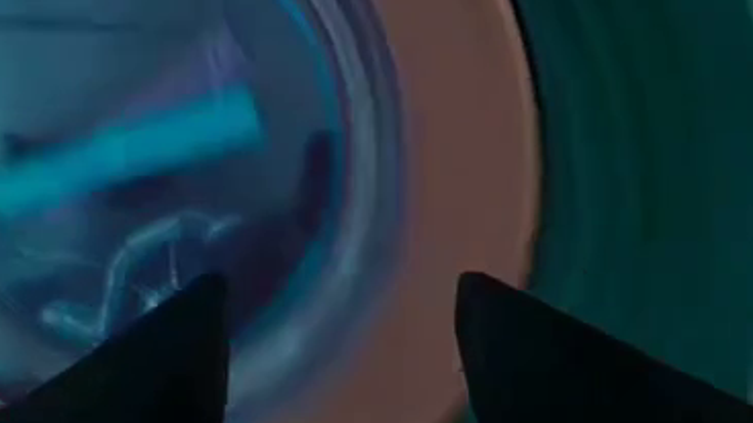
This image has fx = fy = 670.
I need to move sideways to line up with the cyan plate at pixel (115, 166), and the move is 6 cm left.
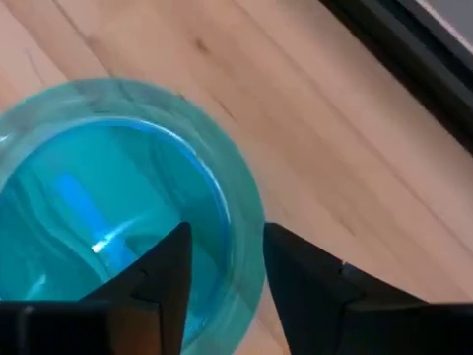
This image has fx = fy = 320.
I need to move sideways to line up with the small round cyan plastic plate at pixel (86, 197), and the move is 7 cm left.
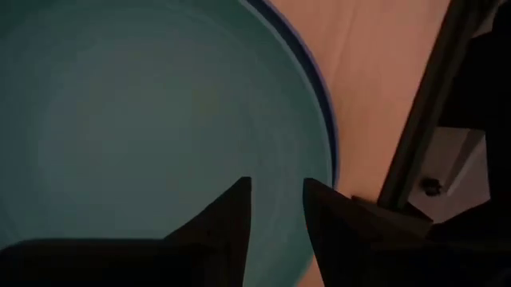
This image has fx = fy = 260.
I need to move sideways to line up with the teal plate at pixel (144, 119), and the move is 9 cm left.
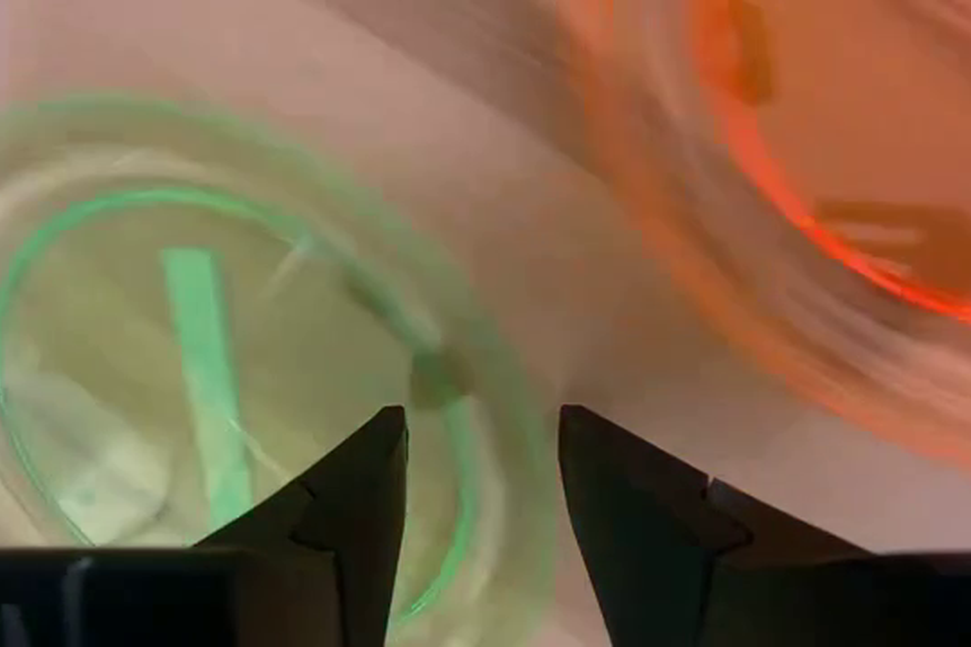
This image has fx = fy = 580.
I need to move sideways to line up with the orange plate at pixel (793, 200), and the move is 4 cm right.
